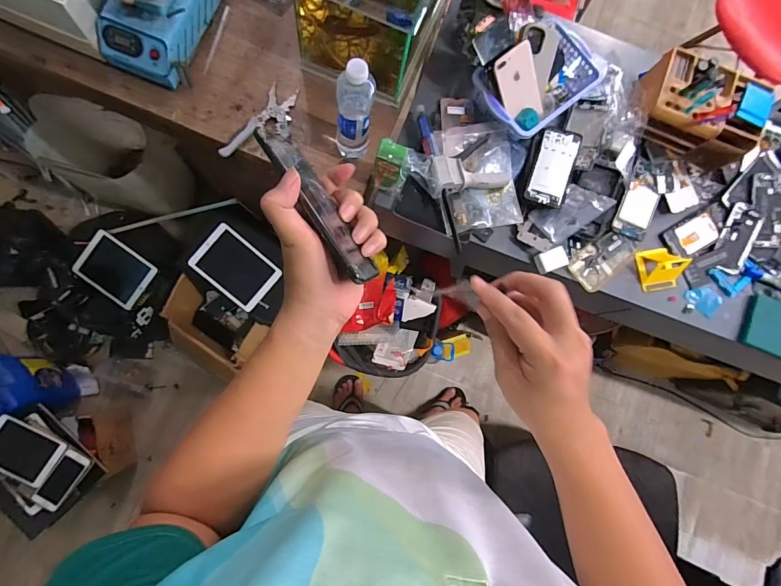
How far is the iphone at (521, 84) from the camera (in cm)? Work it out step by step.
Edges: (522, 40), (539, 118)
True size parallel to the image plane ≈ 14.7 cm
Size in pixels = √((539 - 522)² + (118 - 40)²) = 80 px
Focal length ≈ 380 px
Depth = focal length · true size / size in pixels = 380 · 14.7 / 80 = 69.8 cm
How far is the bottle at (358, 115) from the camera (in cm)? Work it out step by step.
Edges: (355, 57), (355, 160)
True size parallel to the image plane ≈ 17.4 cm
Size in pixels = 160 - 57 = 103 px
Depth = focal length · true size / size in pixels = 380 · 17.4 / 103 = 64.2 cm
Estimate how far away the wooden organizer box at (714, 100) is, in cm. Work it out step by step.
Edges: (639, 81), (761, 139)
True size parallel to the image plane ≈ 26.2 cm
Size in pixels = √((761 - 639)² + (139 - 81)²) = 135 px
Depth = focal length · true size / size in pixels = 380 · 26.2 / 135 = 73.7 cm
